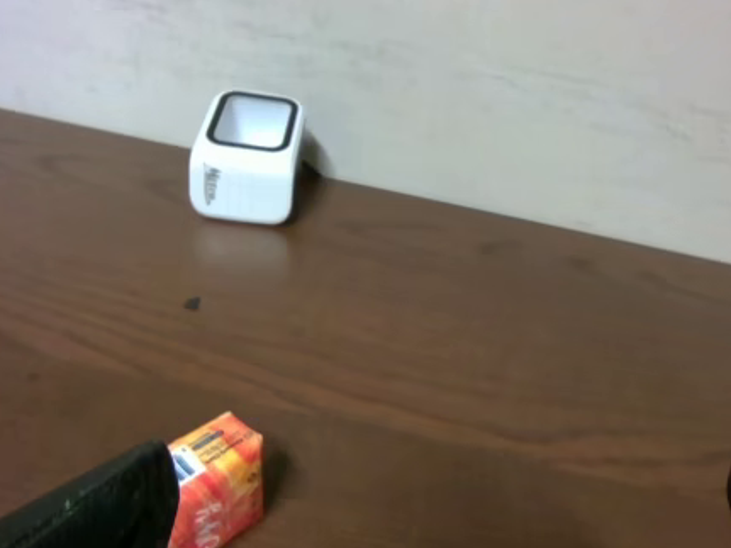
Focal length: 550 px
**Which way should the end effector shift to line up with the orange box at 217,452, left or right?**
left

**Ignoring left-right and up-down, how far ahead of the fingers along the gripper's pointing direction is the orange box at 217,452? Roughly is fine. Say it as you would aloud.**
one hundred one millimetres

